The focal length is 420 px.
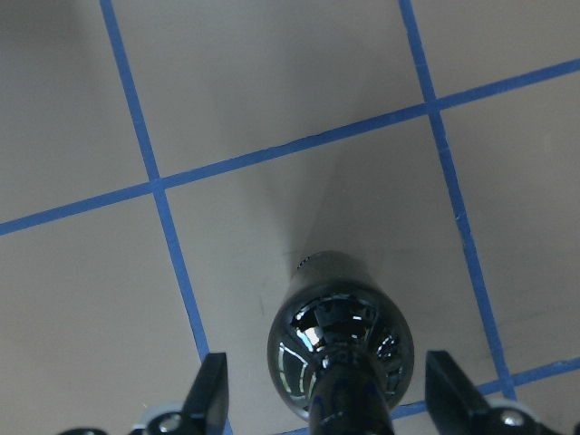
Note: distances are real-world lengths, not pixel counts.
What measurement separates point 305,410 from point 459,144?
25.5 cm

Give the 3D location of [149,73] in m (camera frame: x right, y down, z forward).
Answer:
(-0.123, -0.121, 0.355)

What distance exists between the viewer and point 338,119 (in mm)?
351

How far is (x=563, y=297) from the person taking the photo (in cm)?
35.1

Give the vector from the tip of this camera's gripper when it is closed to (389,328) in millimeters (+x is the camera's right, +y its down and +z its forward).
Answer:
(34, -5, 40)

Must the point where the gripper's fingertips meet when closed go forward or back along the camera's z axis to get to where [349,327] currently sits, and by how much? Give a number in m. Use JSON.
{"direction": "forward", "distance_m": 0.031}

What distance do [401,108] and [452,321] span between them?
0.606ft

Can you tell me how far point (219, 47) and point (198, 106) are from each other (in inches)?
2.06

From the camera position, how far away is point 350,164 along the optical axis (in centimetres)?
35.3

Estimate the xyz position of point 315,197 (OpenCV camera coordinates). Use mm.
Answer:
(18, -17, 355)

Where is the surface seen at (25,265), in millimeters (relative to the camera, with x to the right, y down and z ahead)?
(-236, 42, 367)

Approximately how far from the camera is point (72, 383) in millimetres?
371

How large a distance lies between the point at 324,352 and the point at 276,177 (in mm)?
198

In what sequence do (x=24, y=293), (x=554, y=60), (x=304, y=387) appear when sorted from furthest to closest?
(x=24, y=293) > (x=554, y=60) > (x=304, y=387)

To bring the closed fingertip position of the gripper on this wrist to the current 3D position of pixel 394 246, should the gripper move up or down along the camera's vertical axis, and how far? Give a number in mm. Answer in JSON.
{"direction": "up", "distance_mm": 33}

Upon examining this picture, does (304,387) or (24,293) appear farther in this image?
(24,293)

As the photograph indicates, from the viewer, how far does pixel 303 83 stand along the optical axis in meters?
0.35

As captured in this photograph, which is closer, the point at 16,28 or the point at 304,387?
the point at 304,387

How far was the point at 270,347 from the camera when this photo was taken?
207 millimetres

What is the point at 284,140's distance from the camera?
35.4 centimetres

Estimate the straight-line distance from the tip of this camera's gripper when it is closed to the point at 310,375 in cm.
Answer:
2.3

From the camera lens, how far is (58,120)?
36.0 centimetres

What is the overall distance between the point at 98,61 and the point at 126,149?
79mm

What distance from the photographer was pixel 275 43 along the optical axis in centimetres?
35.0

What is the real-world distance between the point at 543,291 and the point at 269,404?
252 millimetres

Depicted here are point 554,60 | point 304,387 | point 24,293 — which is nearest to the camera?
point 304,387
